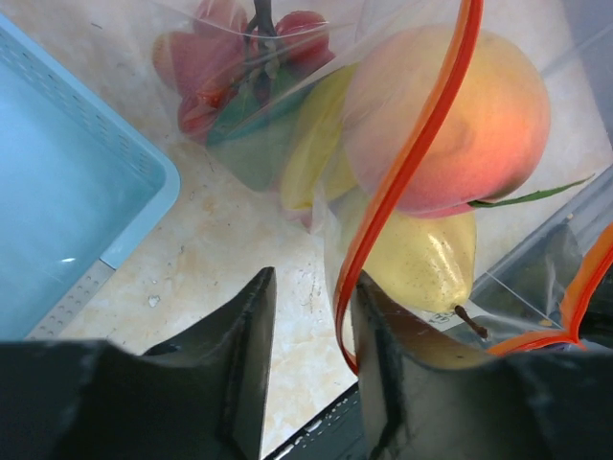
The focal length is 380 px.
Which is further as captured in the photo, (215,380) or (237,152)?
(237,152)

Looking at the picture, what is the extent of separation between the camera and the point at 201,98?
0.968ft

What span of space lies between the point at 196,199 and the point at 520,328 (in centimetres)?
37.3

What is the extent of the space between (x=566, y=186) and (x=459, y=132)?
0.452 metres

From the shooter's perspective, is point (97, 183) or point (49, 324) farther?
point (97, 183)

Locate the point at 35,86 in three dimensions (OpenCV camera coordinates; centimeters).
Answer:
(-18.4, -9.6, 24.7)

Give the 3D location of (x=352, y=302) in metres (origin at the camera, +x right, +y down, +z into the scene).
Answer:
(0.016, 0.027, 0.141)

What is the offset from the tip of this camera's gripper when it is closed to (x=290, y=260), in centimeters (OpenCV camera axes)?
(-1.9, 0.7, 17.7)

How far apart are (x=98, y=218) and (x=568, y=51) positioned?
580 mm

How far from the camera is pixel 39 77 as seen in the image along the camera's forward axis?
0.217 metres

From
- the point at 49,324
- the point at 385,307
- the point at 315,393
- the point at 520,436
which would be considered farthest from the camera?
the point at 315,393

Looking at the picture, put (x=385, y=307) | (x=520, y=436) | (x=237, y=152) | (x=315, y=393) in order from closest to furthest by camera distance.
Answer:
(x=520, y=436), (x=385, y=307), (x=237, y=152), (x=315, y=393)

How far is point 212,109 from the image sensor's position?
297 millimetres

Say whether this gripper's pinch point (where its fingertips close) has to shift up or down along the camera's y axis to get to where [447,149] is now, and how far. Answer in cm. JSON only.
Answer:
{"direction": "up", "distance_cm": 4.5}

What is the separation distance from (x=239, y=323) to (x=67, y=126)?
24.7cm

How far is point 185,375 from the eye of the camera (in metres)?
0.049

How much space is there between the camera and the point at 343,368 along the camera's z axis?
1.132 ft

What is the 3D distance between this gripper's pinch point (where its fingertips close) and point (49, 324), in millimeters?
141

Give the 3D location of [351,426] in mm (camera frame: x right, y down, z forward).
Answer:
(38, 182, 345)

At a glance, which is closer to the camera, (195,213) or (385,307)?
(385,307)

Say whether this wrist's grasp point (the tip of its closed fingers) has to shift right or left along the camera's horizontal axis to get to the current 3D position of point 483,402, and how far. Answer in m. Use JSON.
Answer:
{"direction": "right", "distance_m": 0.018}

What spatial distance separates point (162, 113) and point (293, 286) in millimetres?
175

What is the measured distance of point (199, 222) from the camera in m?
0.297

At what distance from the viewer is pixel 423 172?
125 mm

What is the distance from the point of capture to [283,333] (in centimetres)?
32.3

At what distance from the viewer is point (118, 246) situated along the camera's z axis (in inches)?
7.88

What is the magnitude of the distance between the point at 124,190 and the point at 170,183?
0.084 metres
